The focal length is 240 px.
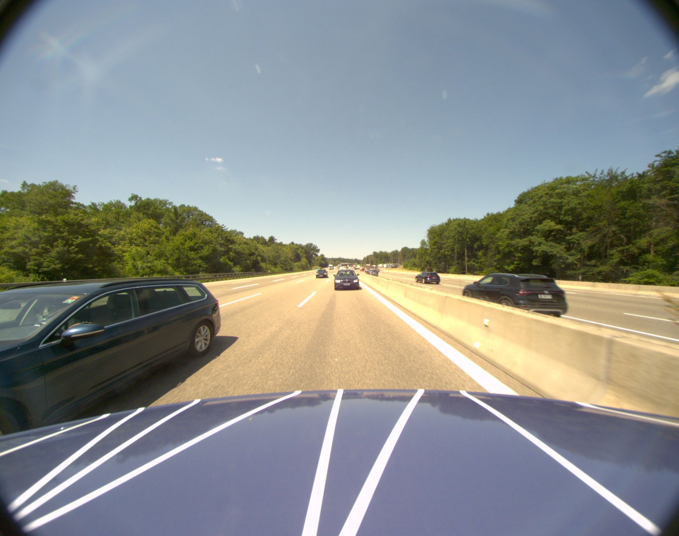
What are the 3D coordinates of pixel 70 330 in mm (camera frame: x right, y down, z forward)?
(-2744, 609, 2417)

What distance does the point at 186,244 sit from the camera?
140ft

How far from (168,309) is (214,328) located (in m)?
0.88

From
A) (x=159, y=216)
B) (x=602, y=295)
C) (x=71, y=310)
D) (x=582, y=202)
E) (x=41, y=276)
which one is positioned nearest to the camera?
(x=71, y=310)

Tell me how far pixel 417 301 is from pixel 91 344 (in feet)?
23.4

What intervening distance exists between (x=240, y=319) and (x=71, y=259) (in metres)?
24.0

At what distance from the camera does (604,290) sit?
5.70m

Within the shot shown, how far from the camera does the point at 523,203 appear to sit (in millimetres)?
63314

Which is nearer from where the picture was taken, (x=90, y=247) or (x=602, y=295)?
(x=602, y=295)

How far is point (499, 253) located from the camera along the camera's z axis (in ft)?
239

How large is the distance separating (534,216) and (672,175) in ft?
56.7

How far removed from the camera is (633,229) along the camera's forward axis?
39975 millimetres

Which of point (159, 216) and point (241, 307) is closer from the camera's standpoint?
point (241, 307)

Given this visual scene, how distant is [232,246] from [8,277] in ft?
125

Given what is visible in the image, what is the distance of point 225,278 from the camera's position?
3936 cm

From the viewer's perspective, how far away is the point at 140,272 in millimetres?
29196

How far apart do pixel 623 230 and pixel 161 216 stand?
361 feet

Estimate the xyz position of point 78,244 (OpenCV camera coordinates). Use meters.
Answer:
(-23.23, -2.32, 21.08)

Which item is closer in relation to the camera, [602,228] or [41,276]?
[41,276]

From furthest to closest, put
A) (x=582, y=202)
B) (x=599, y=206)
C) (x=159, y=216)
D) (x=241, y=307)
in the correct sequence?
(x=159, y=216), (x=582, y=202), (x=599, y=206), (x=241, y=307)

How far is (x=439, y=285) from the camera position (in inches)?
1065

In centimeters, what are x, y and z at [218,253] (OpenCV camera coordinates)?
(-2444, -333, 4746)

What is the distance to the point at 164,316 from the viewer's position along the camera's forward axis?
162 inches
